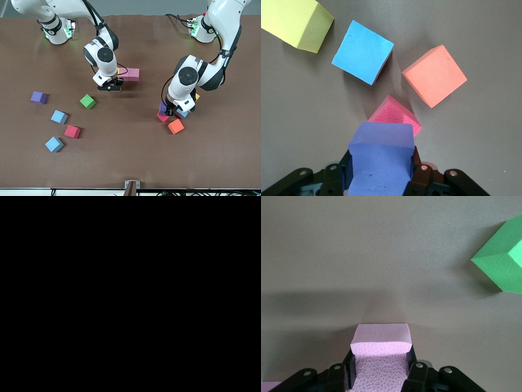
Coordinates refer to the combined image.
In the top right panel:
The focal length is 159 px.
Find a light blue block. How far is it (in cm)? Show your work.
Pixel: (362, 52)
Opposite edges: (351, 74), (374, 32)
Size in pixels = √((374 - 351)² + (74 - 32)²) = 48 px
Physical size ≈ 6.0 cm
Distance = focal length · physical size / size in pixels = 159 · 6.0 / 48 = 19.9 cm
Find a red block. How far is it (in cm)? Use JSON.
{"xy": [396, 118], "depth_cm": 21.6}
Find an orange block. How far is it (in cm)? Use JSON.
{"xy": [434, 75], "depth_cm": 20.9}
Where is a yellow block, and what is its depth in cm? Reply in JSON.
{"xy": [296, 22], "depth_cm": 19.1}
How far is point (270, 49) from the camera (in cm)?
25.2
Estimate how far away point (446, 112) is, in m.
0.282
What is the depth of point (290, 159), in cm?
28.7
